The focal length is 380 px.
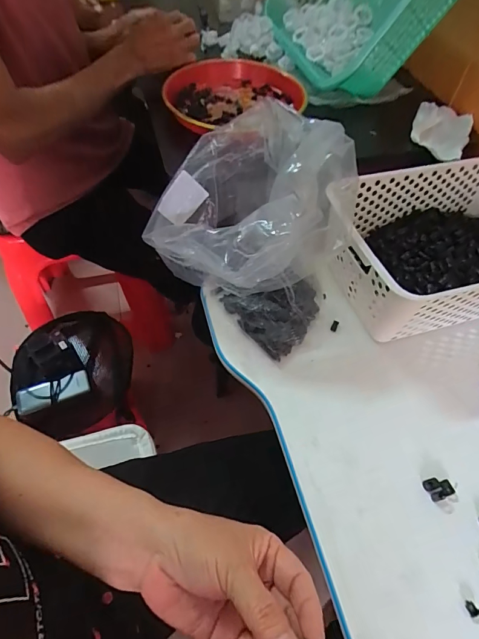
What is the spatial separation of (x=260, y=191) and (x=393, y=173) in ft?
0.630

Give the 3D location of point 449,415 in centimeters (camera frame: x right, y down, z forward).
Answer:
(24.4, 11.2, 44.5)

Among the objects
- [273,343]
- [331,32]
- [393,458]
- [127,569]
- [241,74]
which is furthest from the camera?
[331,32]

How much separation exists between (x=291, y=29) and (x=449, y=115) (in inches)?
17.26

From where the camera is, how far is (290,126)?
460mm

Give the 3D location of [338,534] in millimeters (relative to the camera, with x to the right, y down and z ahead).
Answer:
(95, 205, 365)

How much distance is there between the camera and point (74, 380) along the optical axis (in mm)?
730

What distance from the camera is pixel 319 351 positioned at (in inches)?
19.26

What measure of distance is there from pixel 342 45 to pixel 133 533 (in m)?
0.923

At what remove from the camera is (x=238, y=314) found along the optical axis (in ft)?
1.629

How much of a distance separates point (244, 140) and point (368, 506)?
48.0 cm

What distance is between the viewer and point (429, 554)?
35.9 centimetres

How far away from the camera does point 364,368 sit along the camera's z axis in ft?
1.578

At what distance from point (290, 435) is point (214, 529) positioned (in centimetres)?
18.4

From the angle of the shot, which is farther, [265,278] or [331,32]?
[331,32]

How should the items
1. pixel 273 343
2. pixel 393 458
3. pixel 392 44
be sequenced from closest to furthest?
1. pixel 393 458
2. pixel 273 343
3. pixel 392 44

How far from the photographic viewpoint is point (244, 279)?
42.4cm

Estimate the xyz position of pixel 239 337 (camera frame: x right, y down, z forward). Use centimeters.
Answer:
(0.0, 2.4, 49.2)

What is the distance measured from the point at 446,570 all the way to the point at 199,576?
0.258m

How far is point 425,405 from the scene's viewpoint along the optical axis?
1.484ft

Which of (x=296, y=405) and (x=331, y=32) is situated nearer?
(x=296, y=405)

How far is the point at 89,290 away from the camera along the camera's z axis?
1336 mm

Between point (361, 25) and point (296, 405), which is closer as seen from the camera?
point (296, 405)
